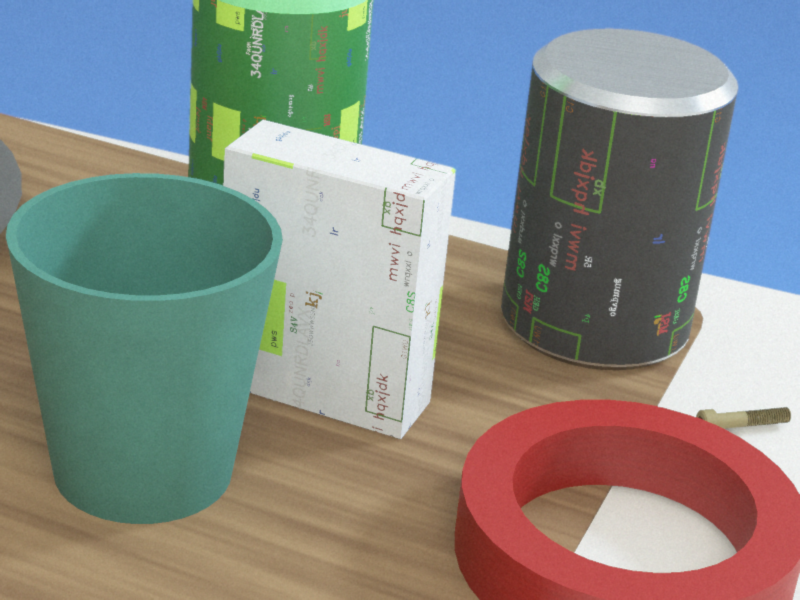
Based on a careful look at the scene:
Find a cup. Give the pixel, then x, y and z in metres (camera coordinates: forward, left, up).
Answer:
(143, 358), at (0.491, 0.074, -0.017)

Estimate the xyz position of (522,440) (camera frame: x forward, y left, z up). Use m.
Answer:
(0.547, -0.039, -0.045)

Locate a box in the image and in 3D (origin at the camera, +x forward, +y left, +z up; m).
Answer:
(348, 273), at (0.562, 0.017, 0.009)

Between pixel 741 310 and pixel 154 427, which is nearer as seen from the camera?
pixel 154 427

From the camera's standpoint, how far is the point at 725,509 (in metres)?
0.550

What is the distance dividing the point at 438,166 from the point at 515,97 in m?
1.920

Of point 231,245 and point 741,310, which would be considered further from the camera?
point 741,310

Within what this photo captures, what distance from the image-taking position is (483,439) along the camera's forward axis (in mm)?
546

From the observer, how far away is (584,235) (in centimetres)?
60.7

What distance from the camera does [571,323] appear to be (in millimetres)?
624

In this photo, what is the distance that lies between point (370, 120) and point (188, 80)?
0.905 ft

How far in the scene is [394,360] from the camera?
570 mm

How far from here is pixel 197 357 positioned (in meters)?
0.497

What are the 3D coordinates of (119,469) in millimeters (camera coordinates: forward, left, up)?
(517, 85, -52)

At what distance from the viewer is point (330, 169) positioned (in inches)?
21.68

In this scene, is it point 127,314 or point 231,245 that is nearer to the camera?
point 127,314

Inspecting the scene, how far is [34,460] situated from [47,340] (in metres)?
0.072

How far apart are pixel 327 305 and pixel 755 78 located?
2.137 metres

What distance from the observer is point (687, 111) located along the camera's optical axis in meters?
0.583
